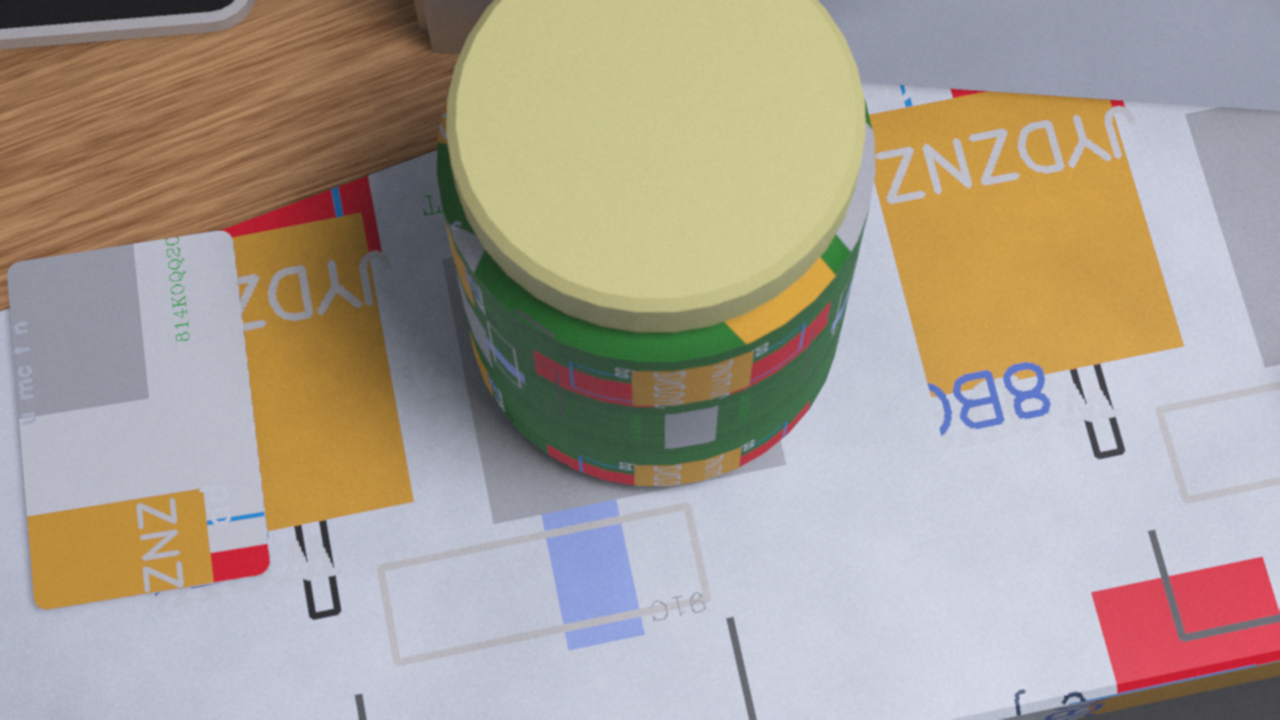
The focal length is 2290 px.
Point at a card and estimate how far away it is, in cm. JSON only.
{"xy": [136, 421], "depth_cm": 53.5}
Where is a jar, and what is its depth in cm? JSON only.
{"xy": [655, 223], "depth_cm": 43.1}
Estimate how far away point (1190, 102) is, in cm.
56.0
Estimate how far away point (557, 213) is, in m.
0.431
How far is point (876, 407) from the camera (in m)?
0.538
